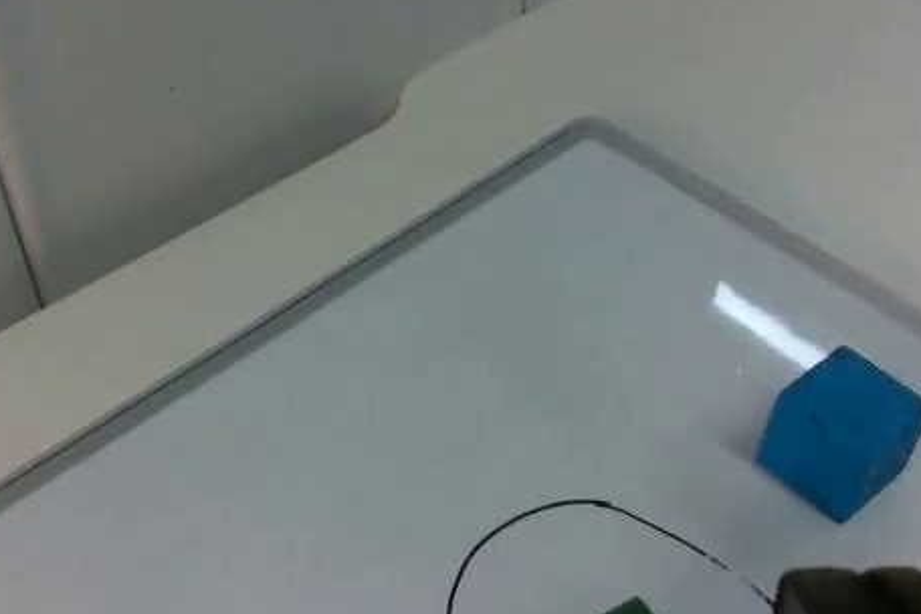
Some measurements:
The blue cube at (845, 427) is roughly 6 centimetres across.
